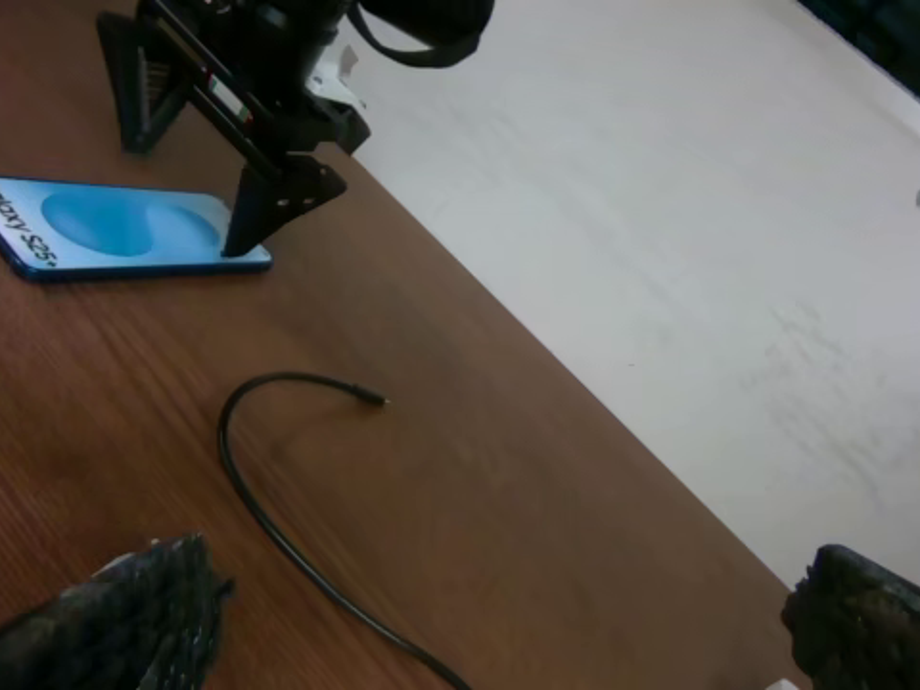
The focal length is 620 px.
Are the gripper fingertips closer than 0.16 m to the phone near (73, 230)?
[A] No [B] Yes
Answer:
A
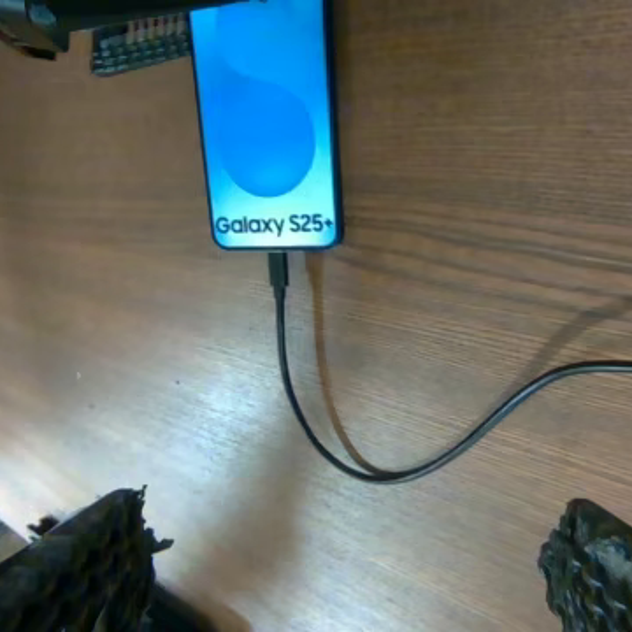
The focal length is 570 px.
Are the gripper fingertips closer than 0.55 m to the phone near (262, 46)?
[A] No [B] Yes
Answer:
B
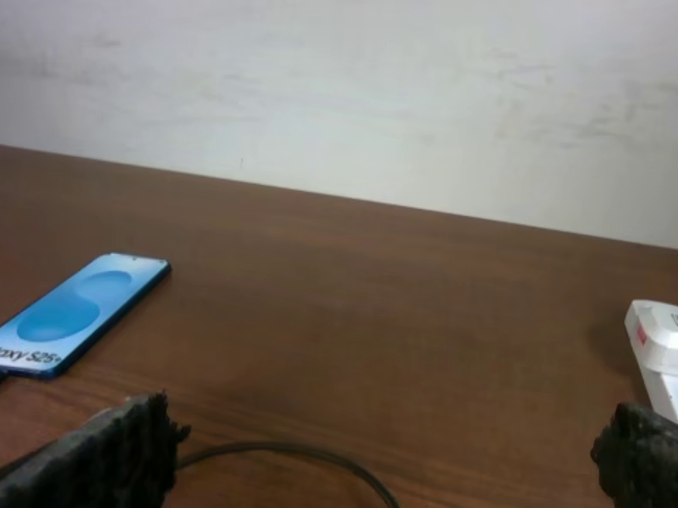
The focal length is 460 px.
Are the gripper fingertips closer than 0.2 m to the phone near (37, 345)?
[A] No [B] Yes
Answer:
A
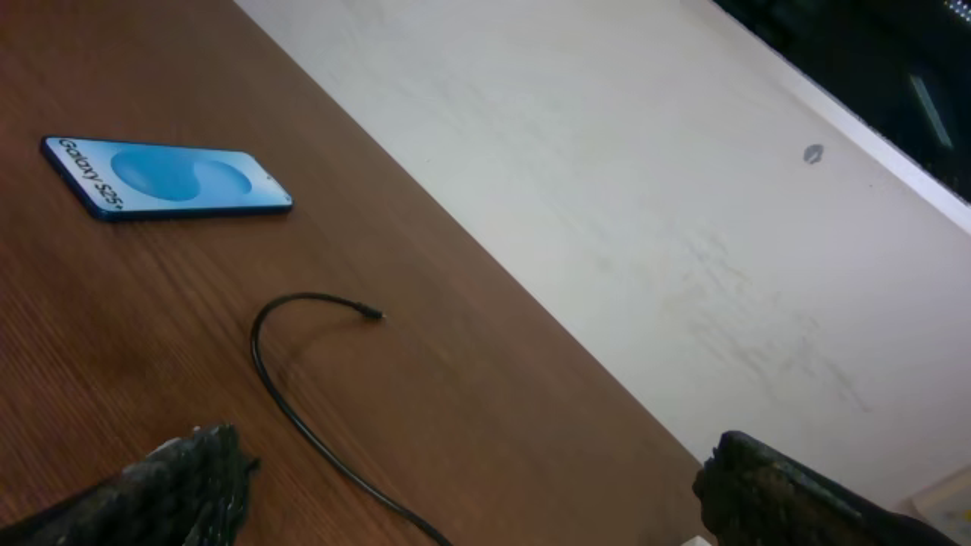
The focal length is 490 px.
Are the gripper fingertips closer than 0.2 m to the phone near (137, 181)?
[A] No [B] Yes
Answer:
A
